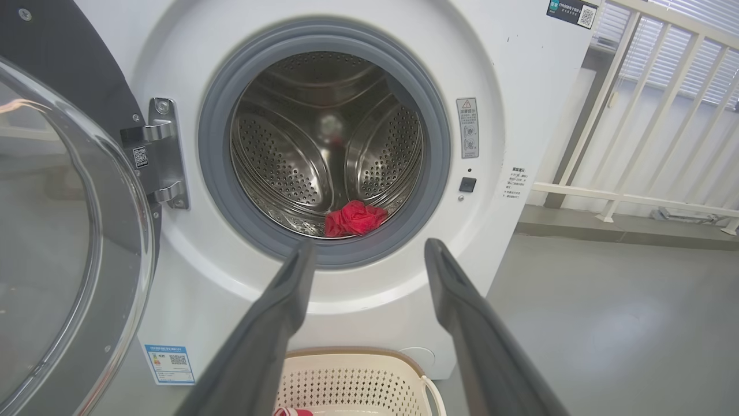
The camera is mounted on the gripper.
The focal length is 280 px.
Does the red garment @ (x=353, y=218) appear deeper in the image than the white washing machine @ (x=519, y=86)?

Yes

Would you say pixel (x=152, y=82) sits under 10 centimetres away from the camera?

No

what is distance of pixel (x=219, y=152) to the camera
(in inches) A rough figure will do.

13 inches

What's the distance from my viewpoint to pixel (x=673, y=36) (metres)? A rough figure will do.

1.09 metres

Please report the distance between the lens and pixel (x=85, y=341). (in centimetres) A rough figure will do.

23 centimetres

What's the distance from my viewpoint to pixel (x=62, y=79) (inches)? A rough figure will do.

8 inches

